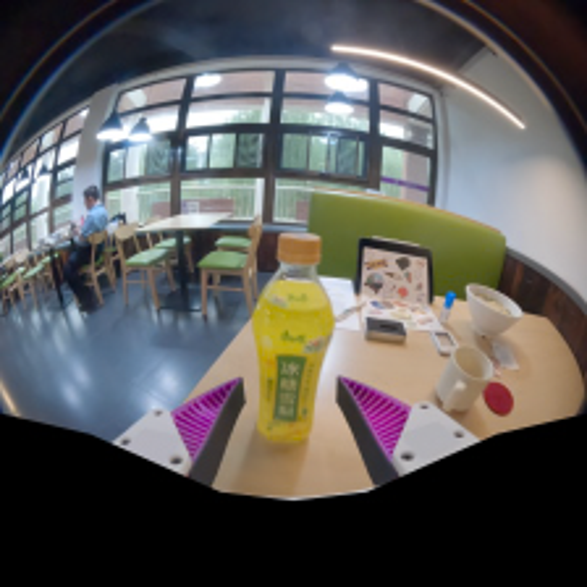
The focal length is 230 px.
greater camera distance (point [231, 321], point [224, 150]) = point [224, 150]
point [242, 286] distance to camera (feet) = 8.1
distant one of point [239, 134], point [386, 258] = point [239, 134]
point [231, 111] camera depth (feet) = 7.7
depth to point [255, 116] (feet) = 8.0
